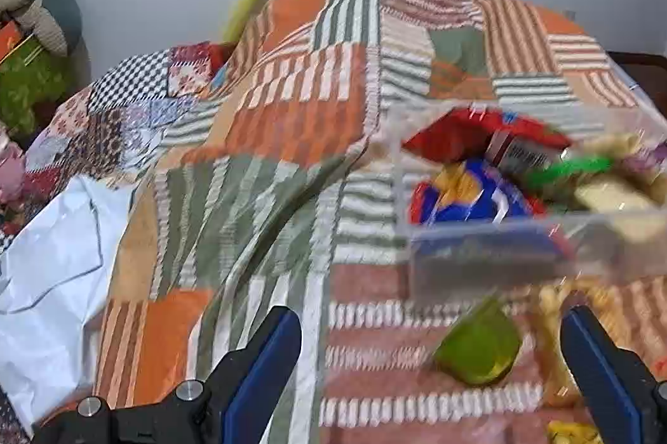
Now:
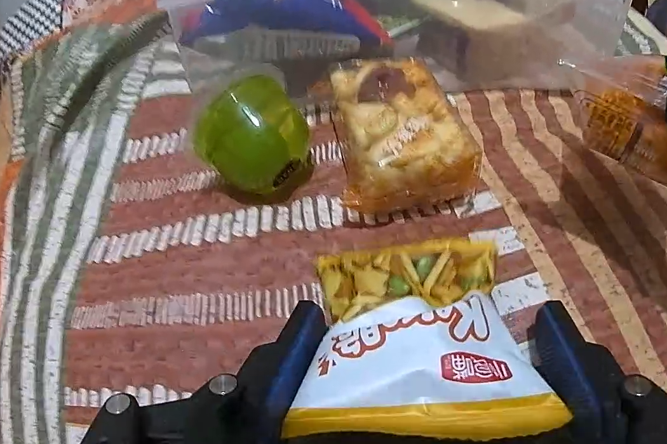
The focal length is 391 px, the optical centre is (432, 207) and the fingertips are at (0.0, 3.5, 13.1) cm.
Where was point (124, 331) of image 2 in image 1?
out of view
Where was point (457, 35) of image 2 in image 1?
[616, 239]
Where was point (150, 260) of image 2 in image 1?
[391, 430]
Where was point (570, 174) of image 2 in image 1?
out of view
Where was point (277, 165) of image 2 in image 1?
[501, 368]
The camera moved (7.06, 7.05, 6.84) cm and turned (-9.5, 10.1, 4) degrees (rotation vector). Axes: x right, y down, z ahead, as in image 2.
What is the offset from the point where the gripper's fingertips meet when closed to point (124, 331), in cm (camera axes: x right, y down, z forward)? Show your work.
Same point in image 1: out of view, so can't triangulate
Estimated depth ≈ 11.1 cm
Right of the camera ≈ -12.0 cm
Down from the camera ≈ 4.8 cm
Offset = (right, down, depth) - fingertips = (-12.0, 4.8, 11.1) - (0.0, 3.5, 13.1) = (-12.0, 1.3, -2.0) cm
Between the fingers? no
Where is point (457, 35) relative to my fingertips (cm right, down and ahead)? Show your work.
Same point in image 1: (616, 239)
Lens distortion: too large to triangulate
Estimated depth ≈ 19.1 cm
Right of the camera ≈ 1.3 cm
Down from the camera ≈ -9.0 cm
Offset = (right, down, depth) - fingertips = (1.3, -9.0, 19.1) - (0.0, 3.5, 13.1) = (1.3, -12.5, 6.0) cm
Between the fingers? no
